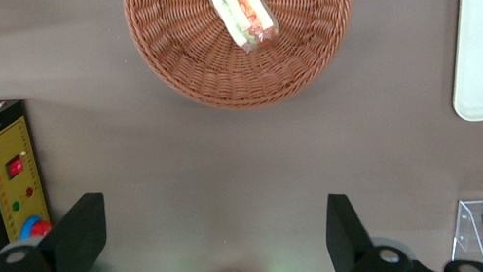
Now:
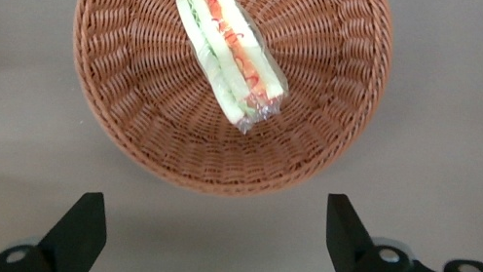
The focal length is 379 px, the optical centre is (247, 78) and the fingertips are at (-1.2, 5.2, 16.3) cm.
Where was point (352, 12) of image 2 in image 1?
out of view
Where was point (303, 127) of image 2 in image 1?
[291, 59]
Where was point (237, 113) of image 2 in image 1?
[242, 40]
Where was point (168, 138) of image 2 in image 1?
[192, 70]
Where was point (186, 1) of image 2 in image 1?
out of view
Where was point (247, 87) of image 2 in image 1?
[249, 22]
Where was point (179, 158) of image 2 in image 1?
[201, 83]
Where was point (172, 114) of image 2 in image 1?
[194, 52]
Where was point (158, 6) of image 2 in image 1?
out of view
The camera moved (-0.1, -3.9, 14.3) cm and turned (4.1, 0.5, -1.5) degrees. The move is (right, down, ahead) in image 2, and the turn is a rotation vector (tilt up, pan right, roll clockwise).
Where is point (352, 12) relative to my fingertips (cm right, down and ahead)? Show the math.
In image 1: out of view, so can't triangulate
Depth by eye ≈ 35.9 cm
Right of the camera = (x - centre x) × depth / focal length = (352 - 247) × 35.9 / 379 = 9.9 cm
Down from the camera = (y - centre y) × depth / focal length = (12 - 78) × 35.9 / 379 = -6.3 cm
From the fingertips = (right, down, depth) - fingertips = (9.9, -6.3, 35.9) - (-1.2, 5.2, 16.3) = (11.1, -11.5, 19.6) cm
Between the fingers? no
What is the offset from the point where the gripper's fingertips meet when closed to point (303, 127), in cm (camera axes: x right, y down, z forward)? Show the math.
In image 1: (291, 59)
Lens distortion: small
Corrected for the turn = (291, 59) rotated by (-4.1, -0.5, 1.5) degrees = (288, 87)
Parallax in y = 87 - 127 = -40 px
Pixels from centre = 87 - 78 = 9 px
Depth = (focal length × move down - pixels from centre × move ahead) / parallax = (379 × (-3.9) - 9 × 14.3) / (-40) = (-1478.1 - 128.7) / (-40) = -1606.8 / (-40) = 40.2 cm
Right of the camera = (x - centre x) × depth / focal length = (303 - 247) × 40.2 / 379 = 5.9 cm
Down from the camera = (y - centre y) × depth / focal length = (127 - 78) × 40.2 / 379 = 5.2 cm
From the fingertips = (right, down, depth) - fingertips = (5.9, 5.2, 40.2) - (-1.2, 5.2, 16.3) = (7.1, 0.0, 23.9) cm
Between the fingers? no
